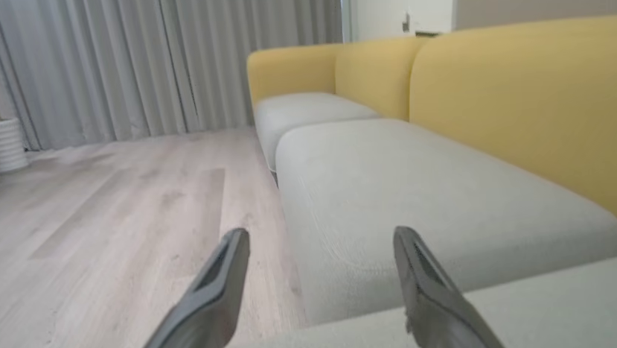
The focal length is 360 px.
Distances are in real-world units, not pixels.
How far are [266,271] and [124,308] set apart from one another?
0.42 meters

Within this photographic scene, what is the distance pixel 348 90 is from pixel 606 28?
1.68 meters

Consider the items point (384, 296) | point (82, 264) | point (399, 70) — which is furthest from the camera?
point (399, 70)

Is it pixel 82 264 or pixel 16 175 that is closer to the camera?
pixel 82 264

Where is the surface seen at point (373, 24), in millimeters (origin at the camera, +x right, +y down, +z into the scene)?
(473, -1069, 2710)

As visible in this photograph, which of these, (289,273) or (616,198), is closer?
(616,198)

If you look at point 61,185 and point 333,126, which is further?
point 61,185

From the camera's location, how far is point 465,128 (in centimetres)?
118.6

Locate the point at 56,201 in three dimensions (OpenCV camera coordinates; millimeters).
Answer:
(-1341, 147, 1942)

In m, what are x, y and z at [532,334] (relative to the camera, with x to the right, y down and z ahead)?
(0.215, 0.153, 0.326)

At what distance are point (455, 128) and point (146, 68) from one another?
2.88 m

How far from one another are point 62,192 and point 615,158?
2.45 m

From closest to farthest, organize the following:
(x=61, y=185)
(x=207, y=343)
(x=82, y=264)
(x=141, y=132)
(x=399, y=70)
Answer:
(x=207, y=343)
(x=82, y=264)
(x=399, y=70)
(x=61, y=185)
(x=141, y=132)

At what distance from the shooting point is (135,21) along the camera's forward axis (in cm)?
316.3

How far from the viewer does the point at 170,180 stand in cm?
210.8

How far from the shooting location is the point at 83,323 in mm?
959

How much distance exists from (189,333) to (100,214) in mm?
1904

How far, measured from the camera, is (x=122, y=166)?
2.52 meters

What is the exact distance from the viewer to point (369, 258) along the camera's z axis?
0.55 m

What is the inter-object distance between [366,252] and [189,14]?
3238 mm

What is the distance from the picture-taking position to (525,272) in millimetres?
547

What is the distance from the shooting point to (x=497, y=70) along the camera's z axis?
1028 mm

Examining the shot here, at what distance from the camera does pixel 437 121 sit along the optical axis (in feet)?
4.50
